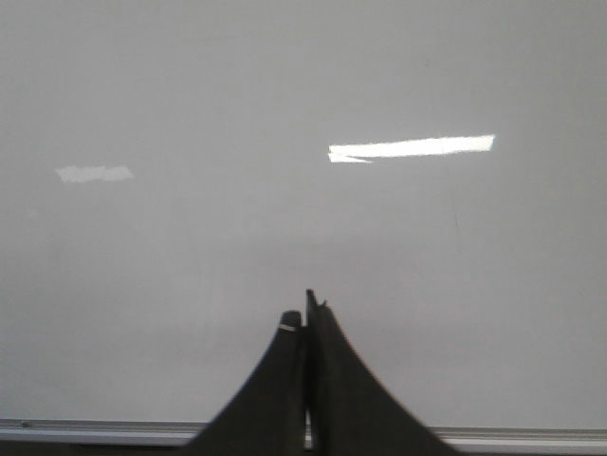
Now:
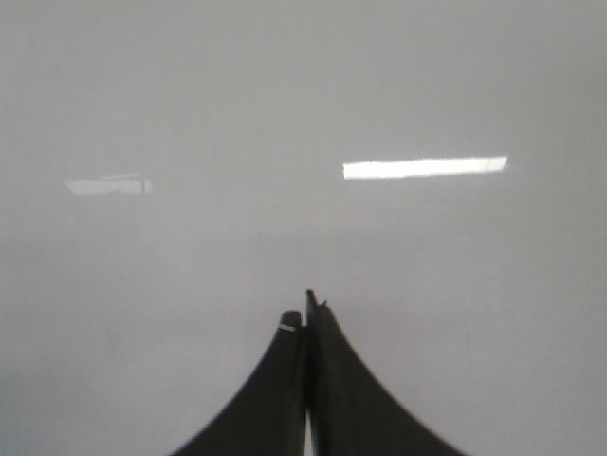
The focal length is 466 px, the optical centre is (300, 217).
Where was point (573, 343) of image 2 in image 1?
[573, 216]
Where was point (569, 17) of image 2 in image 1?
out of view
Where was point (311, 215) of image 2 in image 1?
[276, 88]
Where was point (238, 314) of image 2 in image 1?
[197, 209]
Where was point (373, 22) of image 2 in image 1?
out of view
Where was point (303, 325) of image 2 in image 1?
on the gripper
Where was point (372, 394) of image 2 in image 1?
on the gripper
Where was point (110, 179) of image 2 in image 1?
[47, 60]
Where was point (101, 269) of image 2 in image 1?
[40, 165]
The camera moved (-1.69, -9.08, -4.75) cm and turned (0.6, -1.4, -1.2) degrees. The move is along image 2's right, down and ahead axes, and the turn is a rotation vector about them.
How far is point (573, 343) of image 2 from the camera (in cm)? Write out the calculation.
Same point in image 1: (573, 216)
Lens distortion: small
Without the rotation = (573, 216) rotated by (-0.6, 1.4, 1.2) degrees = (588, 227)
Parallax in y = 227 − 343 = -116 px
Pixels from centre = 227 − 217 = 10 px
Depth = (focal length × move down − pixels from centre × move ahead) / parallax = (466 × (-9.08) − 10 × (-4.75)) / (-116) = (-4231.28 − (-47.5)) / (-116) = -4183.78 / (-116) = 36.1 cm
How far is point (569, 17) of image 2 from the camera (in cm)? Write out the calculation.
Same point in image 1: out of view, so can't triangulate
Depth ≈ 36.2 cm
